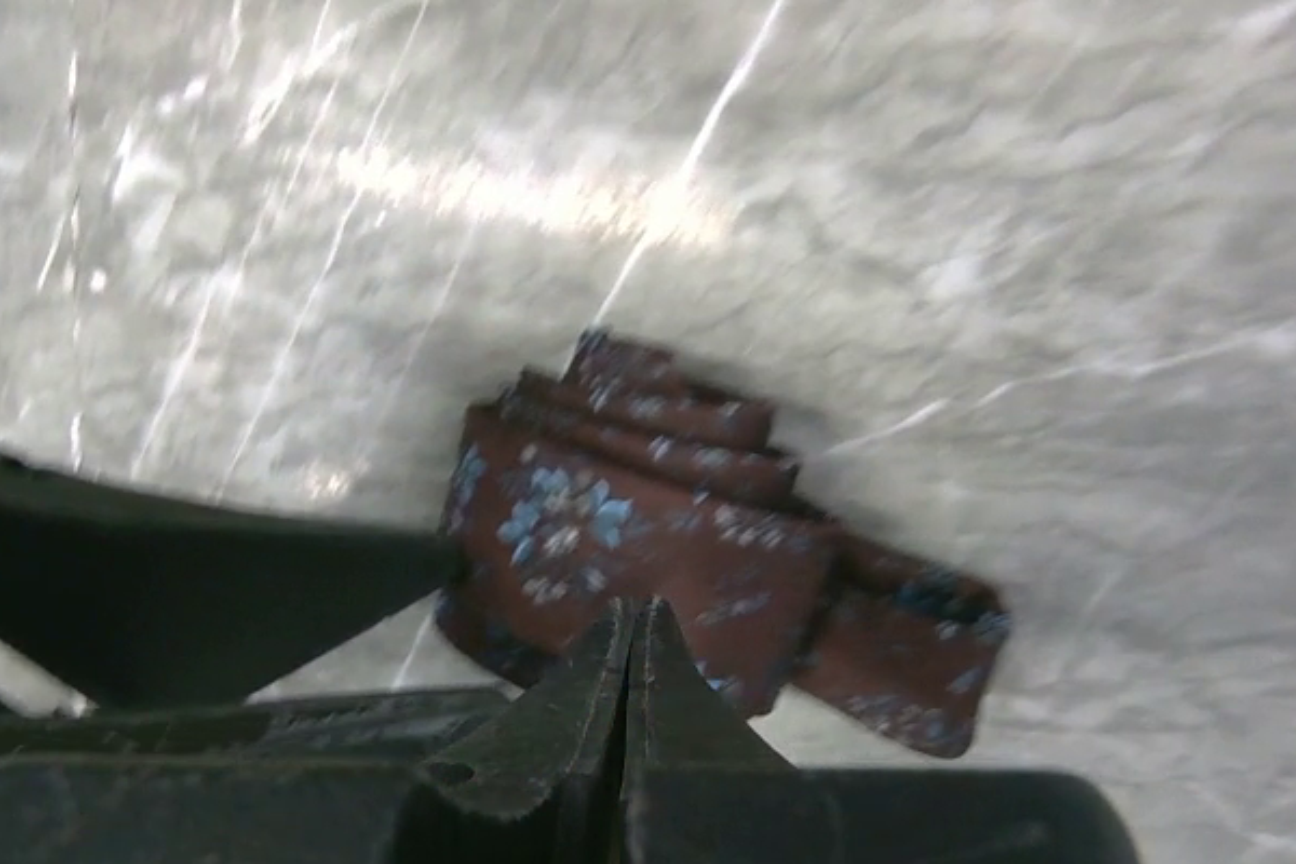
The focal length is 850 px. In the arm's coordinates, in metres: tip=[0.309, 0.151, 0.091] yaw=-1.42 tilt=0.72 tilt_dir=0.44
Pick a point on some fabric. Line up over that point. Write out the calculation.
Fabric: at (623, 476)
Where the gripper would land: (666, 587)
Error right in the image ≈ -0.009 m
Error up in the image ≈ 0.022 m
Image right, in the arm's axes = (cos(yaw), sin(yaw)) = (cos(-1.42), sin(-1.42)) = (0.150, -0.989)
Image up, in the arm's axes = (-sin(yaw), cos(yaw)) = (0.989, 0.150)
Move = error right * image right + error up * image up = -0.009 * (0.150, -0.989) + 0.022 * (0.989, 0.150) = (0.020, 0.012) m
Target = tip + move = (0.309, 0.151) + (0.020, 0.012) = (0.329, 0.163) m
Distance to move = sqrt(0.020^2 + 0.012^2) = 0.023 m
Already lined up (within 0.02 m)? 0.023 >= 0.02, so no
